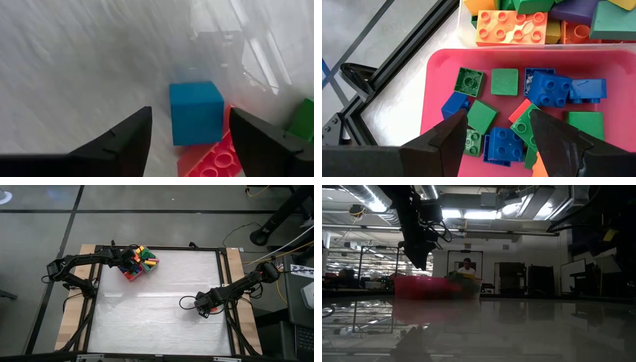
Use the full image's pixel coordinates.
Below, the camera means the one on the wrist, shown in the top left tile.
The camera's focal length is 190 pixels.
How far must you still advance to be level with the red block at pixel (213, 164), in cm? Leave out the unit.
1.0

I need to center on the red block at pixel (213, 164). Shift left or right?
right

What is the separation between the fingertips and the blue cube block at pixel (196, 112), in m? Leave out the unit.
0.004

